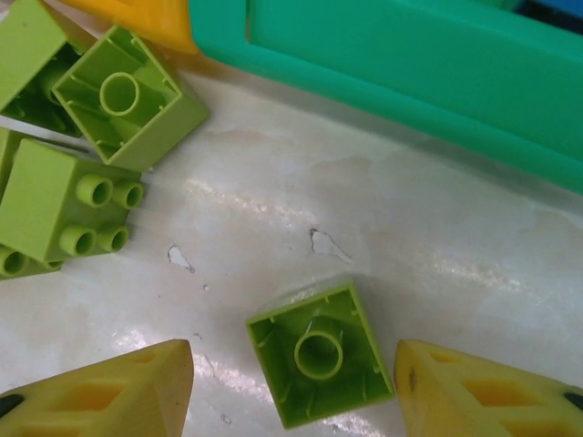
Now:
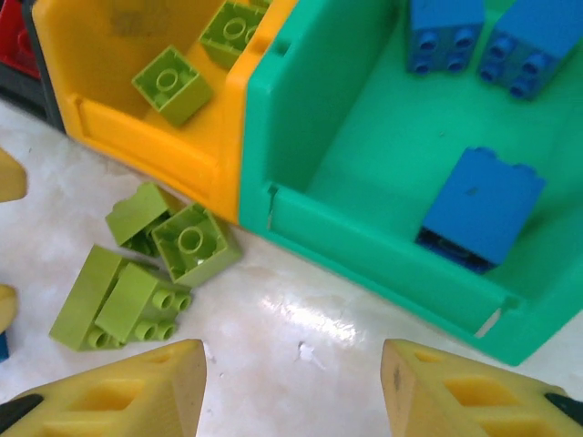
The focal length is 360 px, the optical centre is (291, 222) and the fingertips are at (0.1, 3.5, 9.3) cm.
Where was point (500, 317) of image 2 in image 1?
out of view
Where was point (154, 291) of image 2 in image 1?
[74, 177]
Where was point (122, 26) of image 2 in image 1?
out of view
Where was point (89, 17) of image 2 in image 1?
out of view
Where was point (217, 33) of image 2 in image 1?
out of view
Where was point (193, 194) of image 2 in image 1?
[104, 3]
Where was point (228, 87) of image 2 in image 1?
out of view
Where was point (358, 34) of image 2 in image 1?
out of view
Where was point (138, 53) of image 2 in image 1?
out of view
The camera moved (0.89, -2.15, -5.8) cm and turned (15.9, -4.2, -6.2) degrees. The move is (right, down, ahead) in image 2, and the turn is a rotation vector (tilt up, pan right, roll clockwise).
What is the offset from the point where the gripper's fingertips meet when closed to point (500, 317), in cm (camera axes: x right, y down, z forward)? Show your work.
Match in image 1: out of view, so can't triangulate
Estimated depth: about 11.6 cm
Right of the camera = (x - centre x) * depth / focal length = (500 - 291) * 11.6 / 360 = 6.7 cm
Down from the camera = (y - centre y) * depth / focal length = (317 - 222) * 11.6 / 360 = 3.1 cm
Offset = (right, down, depth) - fingertips = (6.7, 3.1, 11.6) - (0.1, 3.5, 9.3) = (6.6, -0.4, 2.3) cm
If I closed now, would that point be between the fingertips? no
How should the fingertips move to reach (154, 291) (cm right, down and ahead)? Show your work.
Match in image 1: (74, 177)
Lens distortion: small
With the camera's turn undone = (74, 177) rotated by (-15.9, 4.2, 6.2) degrees = (110, 256)
Shift in x = 110 - 154 = -44 px
Pixels from centre = 110 - 291 = -181 px
Depth = (focal length * move right - pixels from centre * move ahead) / shift = (360 * 0.89 - (-181) * (-5.8)) / (-44) = (320.4 - 1049.8) / (-44) = -729.4 / (-44) = 16.6 cm
Right of the camera = (x - centre x) * depth / focal length = (154 - 291) * 16.6 / 360 = -6.3 cm
Down from the camera = (y - centre y) * depth / focal length = (291 - 222) * 16.6 / 360 = 3.2 cm
Offset = (right, down, depth) - fingertips = (-6.3, 3.2, 16.6) - (0.1, 3.5, 9.3) = (-6.4, -0.3, 7.3) cm
If I closed now, would that point be between the fingertips? no
